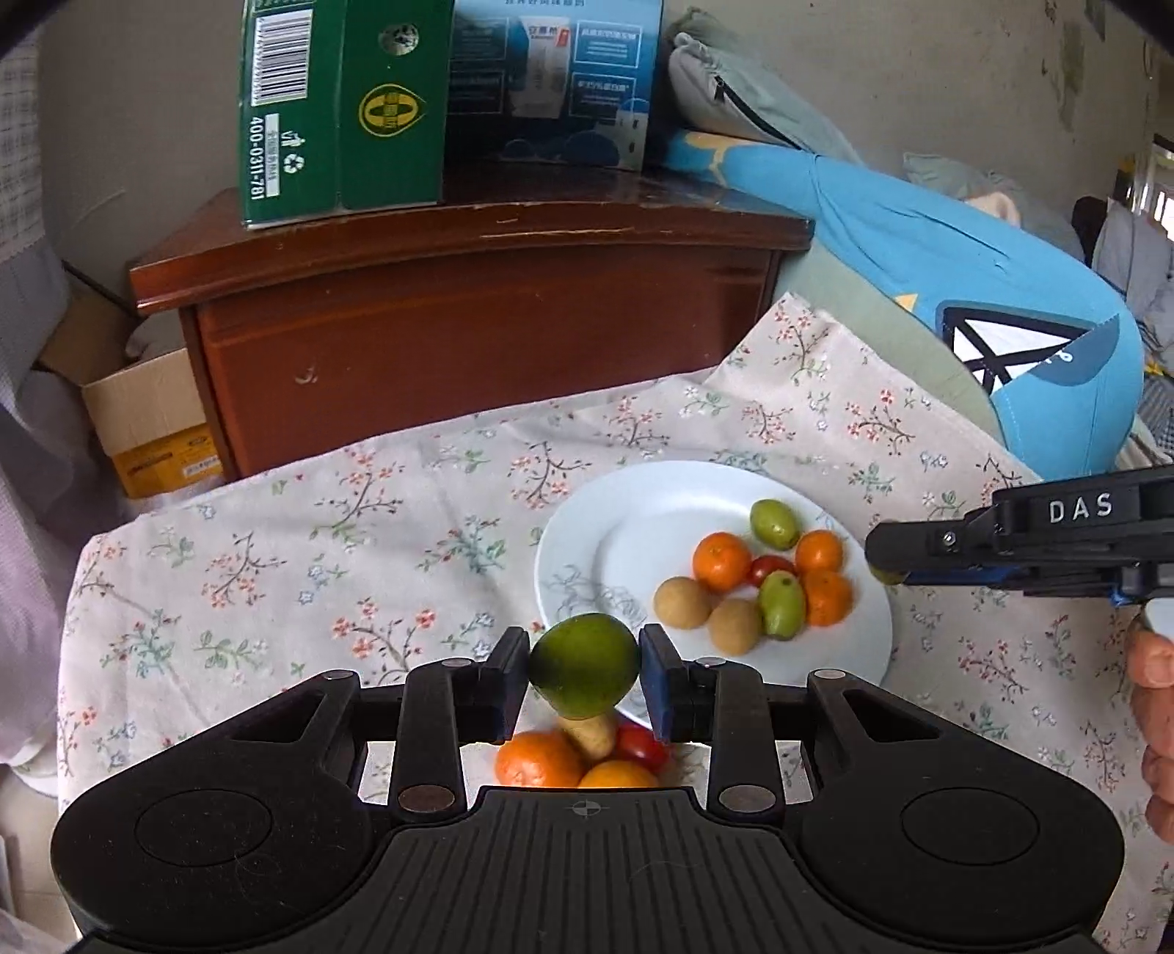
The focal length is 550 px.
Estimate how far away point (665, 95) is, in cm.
48.3
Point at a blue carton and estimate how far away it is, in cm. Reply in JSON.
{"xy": [548, 81], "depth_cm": 43.0}
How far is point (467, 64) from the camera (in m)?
0.411
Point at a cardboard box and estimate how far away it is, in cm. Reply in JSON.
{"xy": [344, 84], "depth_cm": 19.8}
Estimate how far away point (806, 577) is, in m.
0.289
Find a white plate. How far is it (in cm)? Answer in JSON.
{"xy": [629, 531], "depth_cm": 32.9}
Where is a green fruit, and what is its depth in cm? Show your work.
Pixel: (585, 664)
Endpoints: (546, 698), (627, 628)
Apparent size = √((627 − 546)² + (698 − 628)²) = 107 px
Physical size ≈ 2.9 cm
Distance = focal length × physical size ÷ apparent size = 550 × 2.9 ÷ 107 = 14.9 cm
